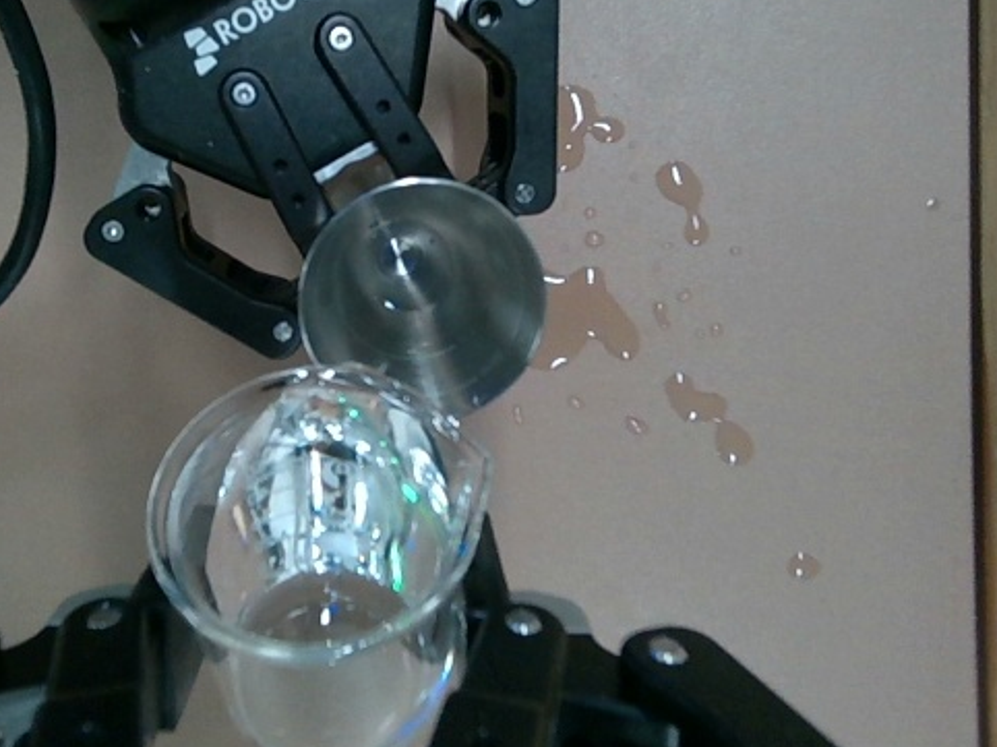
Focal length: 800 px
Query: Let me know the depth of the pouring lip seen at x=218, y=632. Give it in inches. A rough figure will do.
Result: The z-distance from the camera to the pouring lip seen at x=218, y=632 is 5 inches.
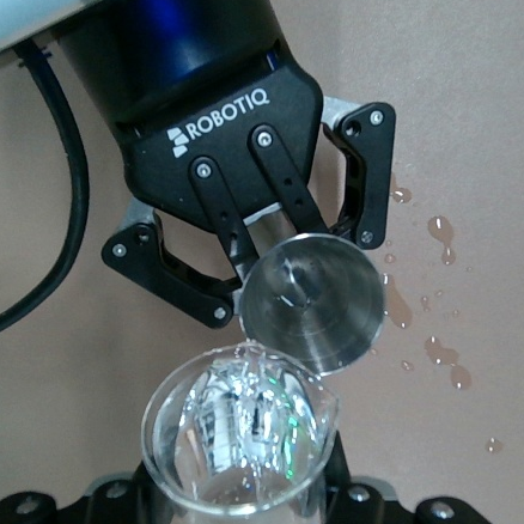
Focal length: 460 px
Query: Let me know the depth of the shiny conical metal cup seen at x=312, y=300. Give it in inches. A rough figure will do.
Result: The z-distance from the camera to the shiny conical metal cup seen at x=312, y=300 is 6 inches.
